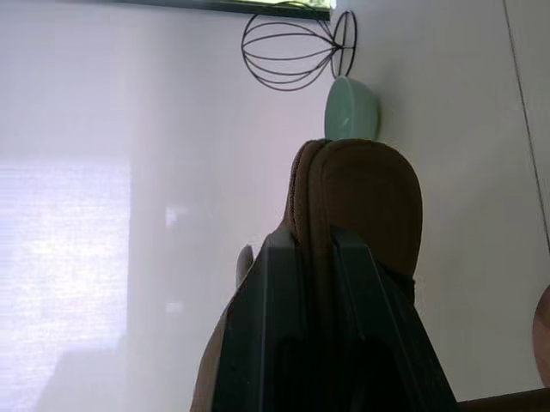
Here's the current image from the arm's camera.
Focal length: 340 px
> How much more depth does the spot at <154, 126> have than the spot at <271, 260>?
Roughly 66.0 cm farther from the camera.
> how far between the spot at <271, 260> and the spot at <154, 126>
Estimated: 73.3 cm.
> Give me the depth of the spot at <136, 190>.
I'd say 70.9 cm.
> How much distance separates the camera from the spot at <134, 301>?
Close to 68.1 cm.
> Find the distance between the spot at <278, 92> and the camera.
It's 79.1 cm away.
> Depth reading at the spot at <143, 247>?
Roughly 69.6 cm.
> how far away is the spot at <321, 189> from the camera in this shot
About 9.1 cm.
